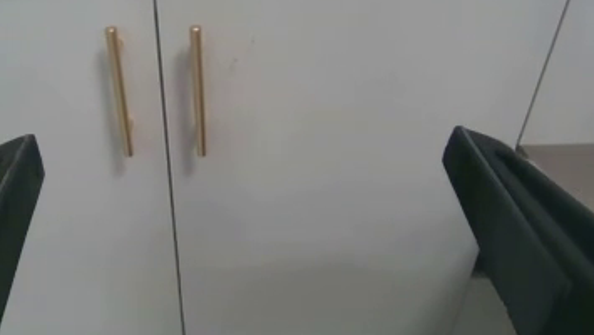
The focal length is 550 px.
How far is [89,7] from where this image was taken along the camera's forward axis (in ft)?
1.537

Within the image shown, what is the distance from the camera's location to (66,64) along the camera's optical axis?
19.54 inches

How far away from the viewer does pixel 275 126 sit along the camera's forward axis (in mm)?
572

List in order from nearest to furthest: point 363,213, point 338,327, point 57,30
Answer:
point 57,30, point 363,213, point 338,327

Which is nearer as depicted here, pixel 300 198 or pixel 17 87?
pixel 17 87

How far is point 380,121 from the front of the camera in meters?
0.587

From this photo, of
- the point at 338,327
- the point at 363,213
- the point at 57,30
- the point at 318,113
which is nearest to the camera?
the point at 57,30

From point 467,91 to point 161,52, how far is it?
1.002 ft

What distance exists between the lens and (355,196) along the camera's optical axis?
0.644 m

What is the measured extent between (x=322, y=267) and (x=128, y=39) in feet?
1.225

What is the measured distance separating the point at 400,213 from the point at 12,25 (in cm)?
46.4

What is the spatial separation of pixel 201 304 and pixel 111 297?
0.393 feet

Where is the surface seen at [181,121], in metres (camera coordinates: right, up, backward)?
(-0.118, 0.047, -0.552)

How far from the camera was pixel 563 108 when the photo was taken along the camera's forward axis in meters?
0.611

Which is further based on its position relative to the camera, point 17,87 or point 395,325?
point 395,325

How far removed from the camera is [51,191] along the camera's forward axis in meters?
0.579

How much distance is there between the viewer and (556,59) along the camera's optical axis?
0.576m

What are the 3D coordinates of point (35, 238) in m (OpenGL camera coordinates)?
(-0.312, -0.086, -0.617)

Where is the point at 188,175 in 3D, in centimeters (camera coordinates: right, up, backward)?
(-12.0, -0.9, -59.3)

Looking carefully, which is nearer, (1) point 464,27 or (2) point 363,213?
(1) point 464,27

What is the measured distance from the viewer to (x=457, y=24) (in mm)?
537

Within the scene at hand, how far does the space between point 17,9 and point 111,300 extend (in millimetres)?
395

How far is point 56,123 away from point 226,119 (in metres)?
0.175
